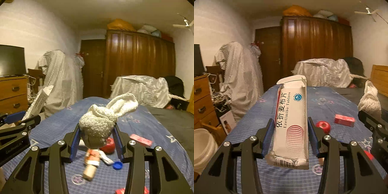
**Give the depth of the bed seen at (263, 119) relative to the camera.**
18.7 inches

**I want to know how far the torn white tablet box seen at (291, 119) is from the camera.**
4.0 inches

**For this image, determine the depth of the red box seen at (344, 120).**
17.2 inches

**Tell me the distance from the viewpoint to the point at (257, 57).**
81.1 inches

